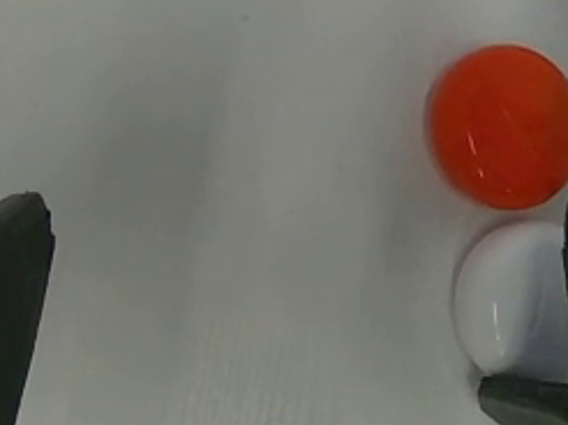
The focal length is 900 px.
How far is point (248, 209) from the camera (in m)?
0.24
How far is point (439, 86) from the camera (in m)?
0.26
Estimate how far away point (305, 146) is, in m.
0.26
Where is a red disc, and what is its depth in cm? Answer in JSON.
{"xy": [504, 121], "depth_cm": 25.8}
